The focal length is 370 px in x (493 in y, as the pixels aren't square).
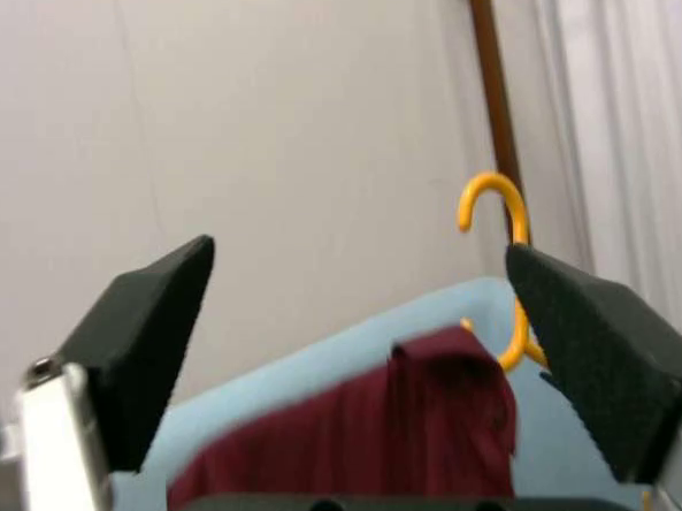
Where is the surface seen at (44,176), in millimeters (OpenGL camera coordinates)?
(-460, 92, -557)

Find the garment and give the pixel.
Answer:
(423,436)

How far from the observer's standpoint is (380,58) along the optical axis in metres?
0.803

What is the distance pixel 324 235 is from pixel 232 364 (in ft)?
0.804

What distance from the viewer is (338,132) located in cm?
75.3

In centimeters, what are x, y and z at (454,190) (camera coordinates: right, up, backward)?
(25.6, 11.0, -85.1)

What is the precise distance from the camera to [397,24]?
2.708ft

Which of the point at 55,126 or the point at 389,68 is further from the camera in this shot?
the point at 389,68

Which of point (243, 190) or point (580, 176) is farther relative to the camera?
point (580, 176)

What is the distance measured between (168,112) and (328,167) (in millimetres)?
299

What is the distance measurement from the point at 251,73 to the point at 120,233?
12.45 inches

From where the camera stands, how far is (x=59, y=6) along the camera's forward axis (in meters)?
0.583

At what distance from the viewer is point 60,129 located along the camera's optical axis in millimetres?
570

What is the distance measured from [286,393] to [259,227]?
0.889 feet

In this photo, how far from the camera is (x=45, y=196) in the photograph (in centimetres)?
55.5

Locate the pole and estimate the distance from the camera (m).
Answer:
(492,78), 0.865 m

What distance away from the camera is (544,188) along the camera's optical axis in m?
0.935

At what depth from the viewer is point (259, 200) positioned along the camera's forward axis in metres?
0.682
